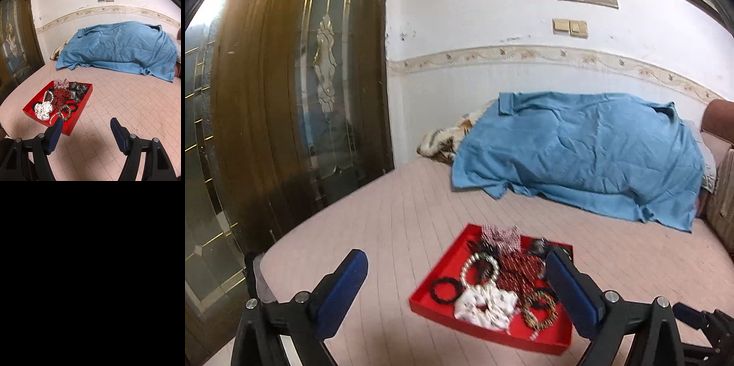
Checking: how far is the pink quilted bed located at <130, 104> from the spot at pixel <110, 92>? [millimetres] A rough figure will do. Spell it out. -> One hundred three millimetres.
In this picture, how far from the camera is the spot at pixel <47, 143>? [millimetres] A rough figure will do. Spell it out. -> Sixty-one millimetres.
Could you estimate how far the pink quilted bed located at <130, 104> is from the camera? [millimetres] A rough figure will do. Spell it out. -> Three hundred three millimetres.
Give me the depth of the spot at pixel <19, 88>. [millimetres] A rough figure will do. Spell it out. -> Five hundred thirty-four millimetres.
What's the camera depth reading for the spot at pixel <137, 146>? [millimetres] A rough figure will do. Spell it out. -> Fifty-five millimetres.
